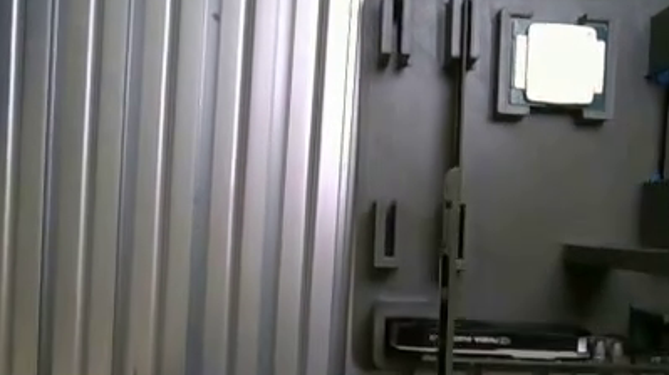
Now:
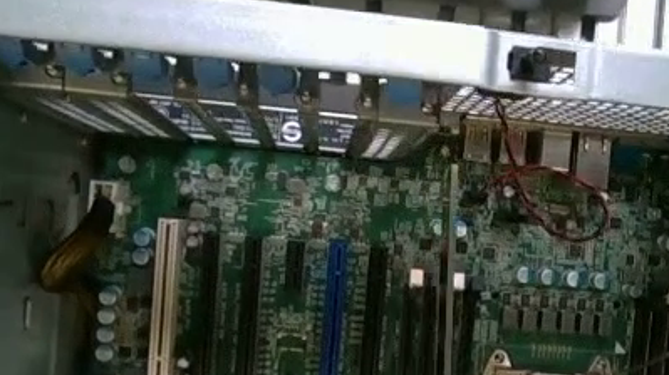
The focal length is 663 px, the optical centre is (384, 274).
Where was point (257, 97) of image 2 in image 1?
out of view
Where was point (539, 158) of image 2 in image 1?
out of view
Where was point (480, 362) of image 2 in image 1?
out of view
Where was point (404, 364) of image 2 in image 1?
out of view
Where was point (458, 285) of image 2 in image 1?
out of view
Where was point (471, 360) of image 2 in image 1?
out of view
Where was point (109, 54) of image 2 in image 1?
out of view
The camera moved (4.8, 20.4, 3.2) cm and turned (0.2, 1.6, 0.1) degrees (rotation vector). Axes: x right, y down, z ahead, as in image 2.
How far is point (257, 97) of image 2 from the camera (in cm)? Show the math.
In image 1: out of view, so can't triangulate
Estimated depth: about 22.4 cm
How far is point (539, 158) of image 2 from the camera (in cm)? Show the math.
In image 1: out of view, so can't triangulate
Estimated depth: about 32.3 cm
